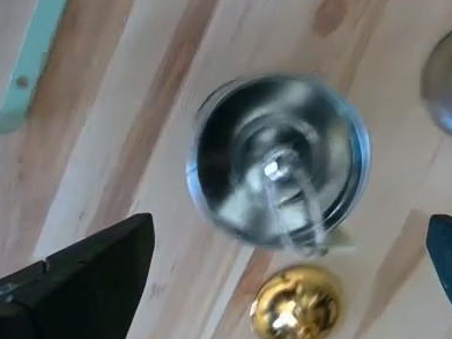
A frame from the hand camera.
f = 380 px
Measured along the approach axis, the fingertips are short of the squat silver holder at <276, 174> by 5.2 centimetres.
